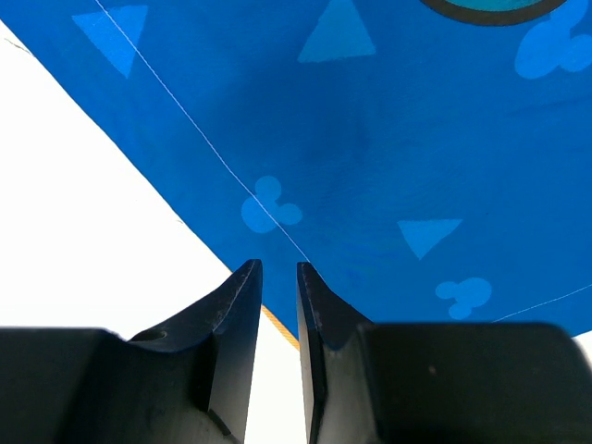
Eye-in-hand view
- how far between the point at (31, 242) and the point at (104, 160)
A. 0.089 m B. 0.059 m
- A. 0.089 m
- how far between the point at (307, 100) and the point at (143, 89)
A. 0.081 m B. 0.164 m
- A. 0.081 m
- how far between the point at (169, 343) and the point at (299, 377)
A. 0.513 m B. 0.120 m C. 0.249 m D. 1.057 m
- C. 0.249 m
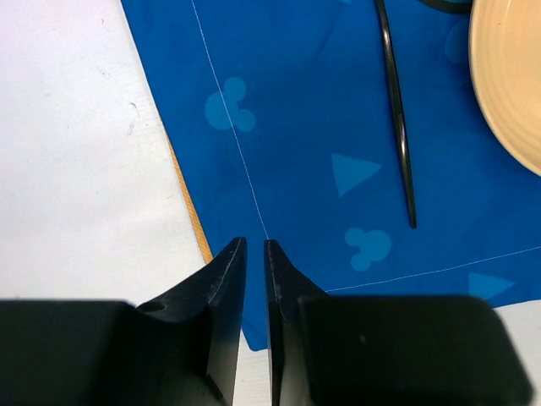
- how far between the point at (417, 328) and the point at (258, 106)
A. 0.203 m B. 0.115 m
- A. 0.203 m
- how far between the point at (319, 190) and the point at (472, 52)
A. 0.039 m B. 0.118 m C. 0.068 m
- B. 0.118 m
- how far between the point at (497, 295) and the point at (381, 200)
A. 0.062 m B. 0.242 m C. 0.122 m
- C. 0.122 m
